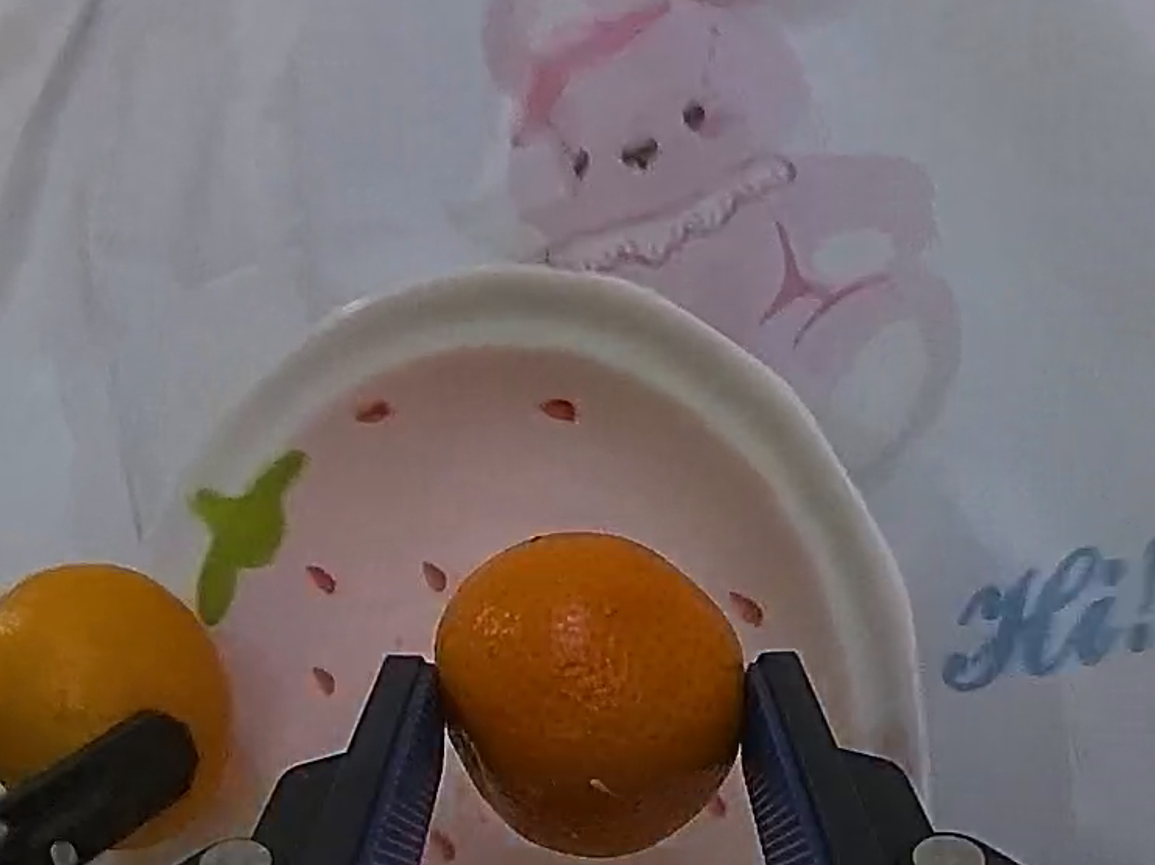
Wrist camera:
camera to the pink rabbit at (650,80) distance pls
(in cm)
20.9 cm
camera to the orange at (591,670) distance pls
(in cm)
11.3 cm
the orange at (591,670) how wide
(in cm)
3.9 cm
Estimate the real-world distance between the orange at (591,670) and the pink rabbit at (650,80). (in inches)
5.8 in
